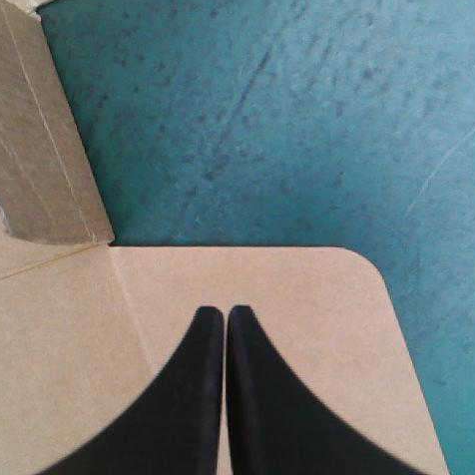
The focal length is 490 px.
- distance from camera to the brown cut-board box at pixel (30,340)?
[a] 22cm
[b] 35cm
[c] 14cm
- [a] 22cm
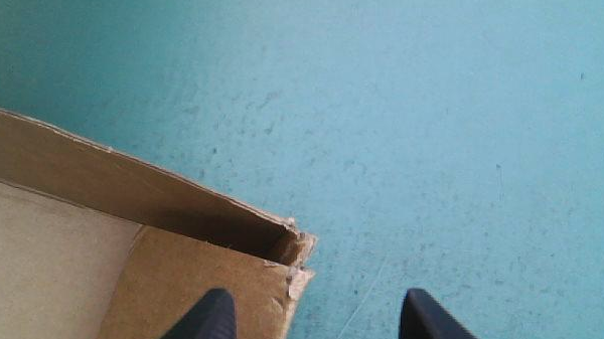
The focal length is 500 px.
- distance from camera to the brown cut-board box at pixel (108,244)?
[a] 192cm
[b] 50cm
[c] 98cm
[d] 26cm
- [d] 26cm
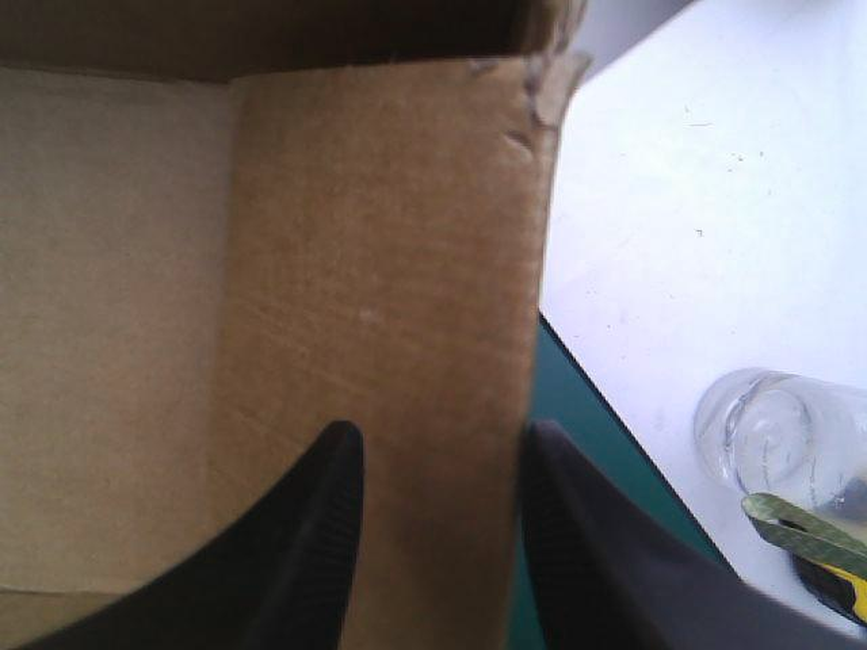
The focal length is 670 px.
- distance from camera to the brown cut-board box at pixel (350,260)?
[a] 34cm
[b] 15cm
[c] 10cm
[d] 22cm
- [b] 15cm
